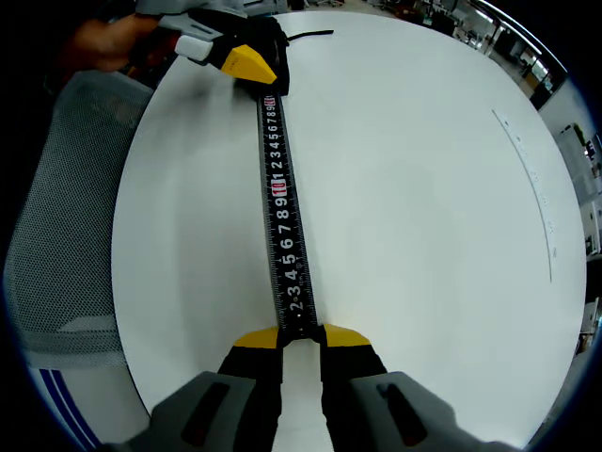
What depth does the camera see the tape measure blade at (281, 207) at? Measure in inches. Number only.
5.0
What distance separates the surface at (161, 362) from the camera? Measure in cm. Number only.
11.9
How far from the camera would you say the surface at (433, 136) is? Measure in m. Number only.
0.156
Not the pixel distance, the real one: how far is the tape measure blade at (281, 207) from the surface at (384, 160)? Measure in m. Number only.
0.096
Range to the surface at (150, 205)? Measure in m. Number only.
0.154
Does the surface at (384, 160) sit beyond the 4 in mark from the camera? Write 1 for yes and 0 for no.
1
